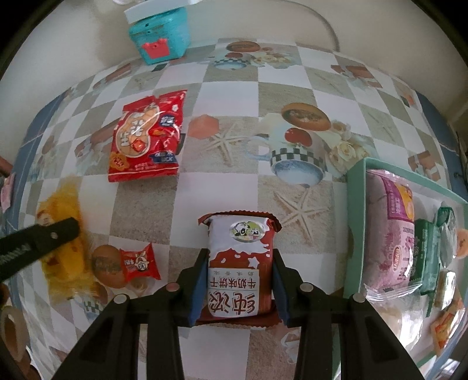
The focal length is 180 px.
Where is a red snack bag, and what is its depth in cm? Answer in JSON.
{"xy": [146, 132], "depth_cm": 12.3}
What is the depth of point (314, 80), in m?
0.176
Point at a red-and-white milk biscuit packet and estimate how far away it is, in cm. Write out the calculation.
Location: (241, 236)
Edges: (207, 267), (272, 260)
Apparent span = sqrt((272 - 207)^2 + (267 - 260)^2) = 65 px
True span: about 3.7 cm
Depth = focal length * true span / apparent span = 180 * 3.7 / 65 = 10.2 cm
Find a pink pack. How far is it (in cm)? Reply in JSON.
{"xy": [389, 247], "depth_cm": 9.0}
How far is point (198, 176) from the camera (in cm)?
14.4
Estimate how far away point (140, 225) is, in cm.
13.5
